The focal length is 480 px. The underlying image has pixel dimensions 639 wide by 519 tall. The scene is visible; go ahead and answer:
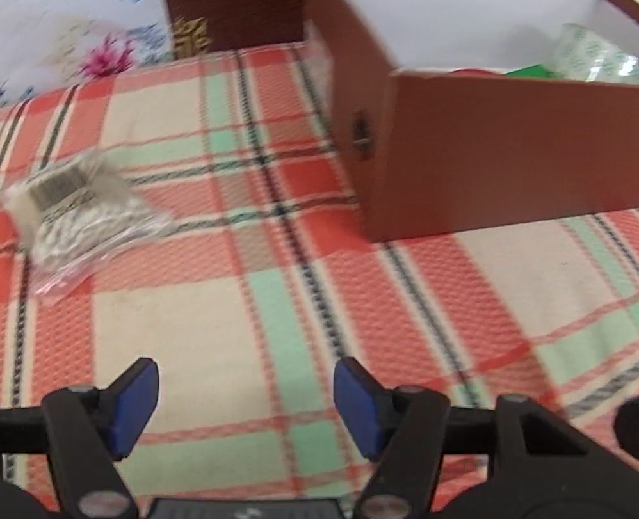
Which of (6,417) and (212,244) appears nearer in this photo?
(6,417)

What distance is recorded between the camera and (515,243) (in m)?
0.259

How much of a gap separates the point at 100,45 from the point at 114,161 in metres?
0.165

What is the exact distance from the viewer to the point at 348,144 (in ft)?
0.889

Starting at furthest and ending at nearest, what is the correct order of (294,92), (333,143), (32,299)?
1. (294,92)
2. (333,143)
3. (32,299)

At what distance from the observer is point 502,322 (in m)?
0.223

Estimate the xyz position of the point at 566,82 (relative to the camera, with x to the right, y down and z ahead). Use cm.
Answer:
(11.5, -7.7, 18.5)

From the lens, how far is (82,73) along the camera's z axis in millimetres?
388

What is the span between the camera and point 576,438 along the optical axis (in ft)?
0.257

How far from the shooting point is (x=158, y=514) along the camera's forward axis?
5.6 centimetres

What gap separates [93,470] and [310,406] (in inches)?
5.32

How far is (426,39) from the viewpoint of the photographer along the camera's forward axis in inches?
13.80

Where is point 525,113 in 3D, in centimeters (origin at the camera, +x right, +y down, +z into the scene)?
(9.6, -6.5, 19.7)

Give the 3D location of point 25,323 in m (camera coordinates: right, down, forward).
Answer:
(-0.147, 0.033, 0.207)

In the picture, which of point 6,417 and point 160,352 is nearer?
point 6,417

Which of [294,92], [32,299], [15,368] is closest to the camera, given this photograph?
[15,368]

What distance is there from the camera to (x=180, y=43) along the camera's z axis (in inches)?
15.74

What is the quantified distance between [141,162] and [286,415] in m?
0.197

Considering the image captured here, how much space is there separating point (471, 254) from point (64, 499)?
234 mm

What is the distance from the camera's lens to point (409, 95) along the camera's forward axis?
18.2 centimetres

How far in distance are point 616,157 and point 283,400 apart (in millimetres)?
227

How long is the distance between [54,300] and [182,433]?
10.2 cm
